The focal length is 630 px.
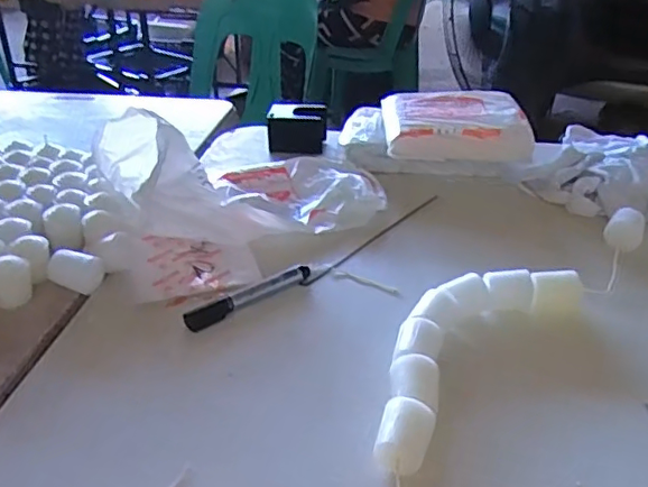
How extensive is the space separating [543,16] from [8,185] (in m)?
1.485

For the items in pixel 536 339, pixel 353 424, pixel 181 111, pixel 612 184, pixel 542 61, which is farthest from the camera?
pixel 542 61

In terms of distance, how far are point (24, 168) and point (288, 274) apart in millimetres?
391

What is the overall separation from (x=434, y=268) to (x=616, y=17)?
6.677 feet

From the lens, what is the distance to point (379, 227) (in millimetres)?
760

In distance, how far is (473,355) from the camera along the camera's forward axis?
0.547m

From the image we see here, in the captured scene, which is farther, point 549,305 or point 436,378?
point 549,305

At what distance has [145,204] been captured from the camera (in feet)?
2.180

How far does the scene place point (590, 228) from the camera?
2.383 feet

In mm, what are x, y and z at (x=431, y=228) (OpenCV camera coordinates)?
(129, -18, 755)

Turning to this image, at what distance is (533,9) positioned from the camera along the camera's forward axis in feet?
5.540

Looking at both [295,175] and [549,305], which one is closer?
[549,305]

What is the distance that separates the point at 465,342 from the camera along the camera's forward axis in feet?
1.824

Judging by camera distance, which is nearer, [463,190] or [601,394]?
[601,394]

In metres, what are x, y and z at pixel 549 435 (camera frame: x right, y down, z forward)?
(0.170, 0.145, 0.474)

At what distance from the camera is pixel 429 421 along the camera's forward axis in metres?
0.459

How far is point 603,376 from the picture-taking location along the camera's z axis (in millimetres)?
549

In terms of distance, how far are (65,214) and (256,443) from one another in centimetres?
37.5

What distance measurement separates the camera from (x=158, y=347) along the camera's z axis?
556mm

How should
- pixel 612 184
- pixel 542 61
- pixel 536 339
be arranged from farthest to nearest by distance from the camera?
pixel 542 61, pixel 612 184, pixel 536 339

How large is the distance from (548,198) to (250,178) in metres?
0.391

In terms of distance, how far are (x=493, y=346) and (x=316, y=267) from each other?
203 mm

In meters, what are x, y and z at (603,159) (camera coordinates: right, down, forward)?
(0.369, -0.110, 0.828)
